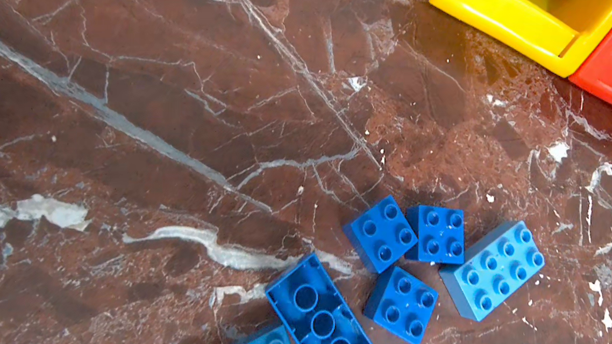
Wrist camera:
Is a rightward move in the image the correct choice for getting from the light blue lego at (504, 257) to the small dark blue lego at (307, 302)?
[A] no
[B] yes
[A] no
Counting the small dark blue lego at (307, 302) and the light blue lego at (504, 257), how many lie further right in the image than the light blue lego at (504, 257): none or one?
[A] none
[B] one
[A] none
